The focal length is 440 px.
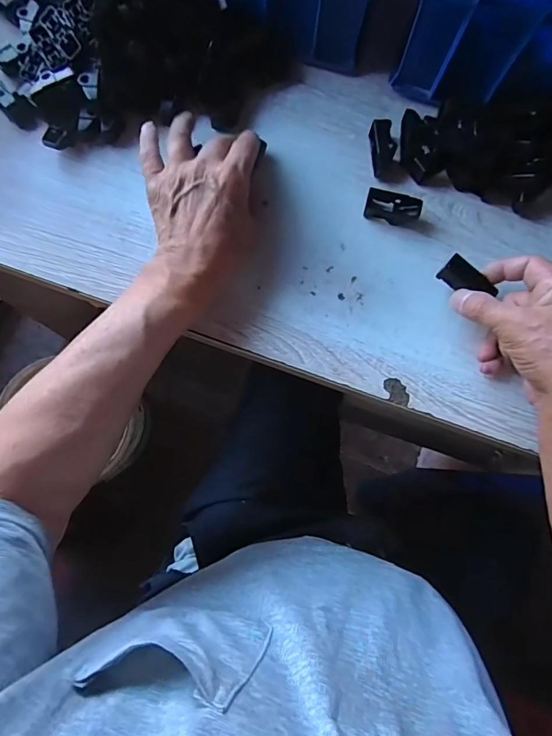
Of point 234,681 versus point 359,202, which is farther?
point 359,202

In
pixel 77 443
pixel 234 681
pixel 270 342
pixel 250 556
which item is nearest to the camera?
pixel 234 681

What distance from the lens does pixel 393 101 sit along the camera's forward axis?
1.433 feet

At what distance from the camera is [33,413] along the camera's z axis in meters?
0.31

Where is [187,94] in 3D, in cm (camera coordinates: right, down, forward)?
(-8.3, -25.5, 41.5)

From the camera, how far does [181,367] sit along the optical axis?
1.31 meters

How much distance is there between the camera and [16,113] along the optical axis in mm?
417

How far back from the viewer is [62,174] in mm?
418

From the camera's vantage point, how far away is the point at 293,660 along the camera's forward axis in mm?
290

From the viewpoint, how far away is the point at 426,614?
360mm

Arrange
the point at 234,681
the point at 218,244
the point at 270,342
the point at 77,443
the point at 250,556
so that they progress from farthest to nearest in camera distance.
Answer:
the point at 250,556 → the point at 270,342 → the point at 218,244 → the point at 77,443 → the point at 234,681

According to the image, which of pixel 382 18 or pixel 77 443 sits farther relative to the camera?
pixel 382 18

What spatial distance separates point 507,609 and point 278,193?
2.058 feet

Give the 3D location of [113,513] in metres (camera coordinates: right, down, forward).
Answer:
(-0.437, 0.391, 1.198)

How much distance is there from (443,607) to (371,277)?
11.56 inches

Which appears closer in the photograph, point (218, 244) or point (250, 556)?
point (218, 244)

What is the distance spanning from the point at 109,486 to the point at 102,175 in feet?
3.17

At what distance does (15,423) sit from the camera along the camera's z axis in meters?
0.31

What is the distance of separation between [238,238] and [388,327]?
15.3 centimetres

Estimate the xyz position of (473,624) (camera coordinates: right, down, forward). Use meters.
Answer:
(0.291, 0.379, 0.657)

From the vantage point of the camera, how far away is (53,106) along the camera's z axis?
0.41 m

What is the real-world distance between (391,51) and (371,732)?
1.745ft

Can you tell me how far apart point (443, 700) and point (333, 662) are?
7.2 centimetres
